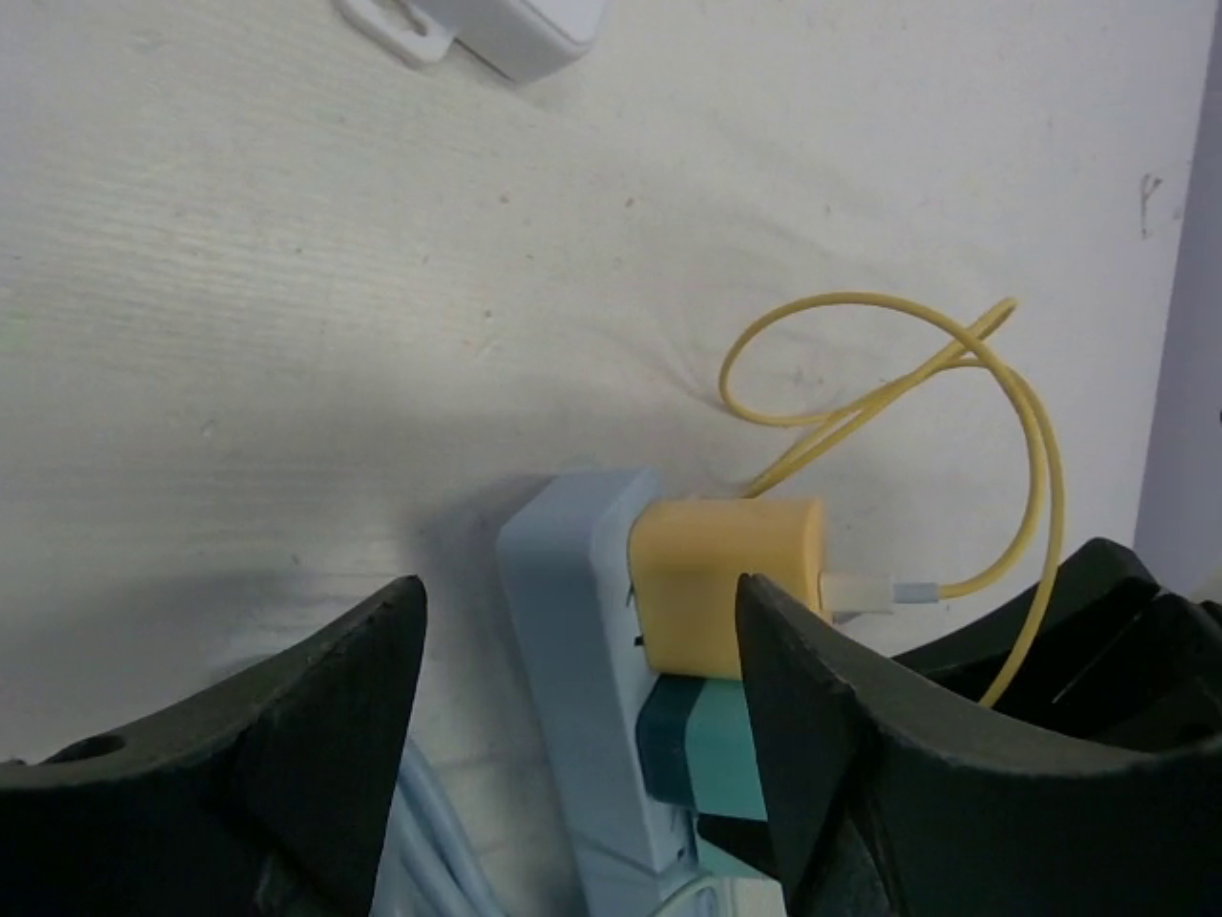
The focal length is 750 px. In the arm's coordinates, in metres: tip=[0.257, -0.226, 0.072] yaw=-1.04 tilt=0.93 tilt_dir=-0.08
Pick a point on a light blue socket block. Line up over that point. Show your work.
Light blue socket block: pixel (562, 553)
Spot straight below the gripper: (487, 550)
Error right in the picture ≈ 0.012 m
Error up in the picture ≈ 0.001 m
Picture right, in the arm's axes = (cos(yaw), sin(yaw)) = (cos(-1.04), sin(-1.04)) = (0.506, -0.862)
Picture up, in the arm's axes = (-sin(yaw), cos(yaw)) = (0.862, 0.506)
Move = error right × picture right + error up × picture up = 0.012 × (0.506, -0.862) + 0.001 × (0.862, 0.506) = (0.007, -0.010) m
Target = tip + move = (0.257, -0.226) + (0.007, -0.010) = (0.264, -0.236) m
Distance to move = √(0.007² + (-0.010)²) = 0.012 m
Lined up before moving (within 0.02 m)? 0.012 < 0.02, so yes
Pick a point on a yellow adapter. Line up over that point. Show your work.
Yellow adapter: pixel (690, 545)
Spot straight below the gripper: (487, 550)
Error right in the picture ≈ 0.036 m
Error up in the picture ≈ 0.002 m
Picture right, in the arm's axes = (cos(yaw), sin(yaw)) = (cos(-1.04), sin(-1.04)) = (0.506, -0.862)
Picture up, in the arm's axes = (-sin(yaw), cos(yaw)) = (0.862, 0.506)
Move = error right × picture right + error up × picture up = 0.036 × (0.506, -0.862) + 0.002 × (0.862, 0.506) = (0.020, -0.030) m
Target = tip + move = (0.257, -0.226) + (0.020, -0.030) = (0.277, -0.256) m
Distance to move = √(0.020² + (-0.030)²) = 0.036 m
Lined up before moving (within 0.02 m)? 0.036 ≥ 0.02, so no
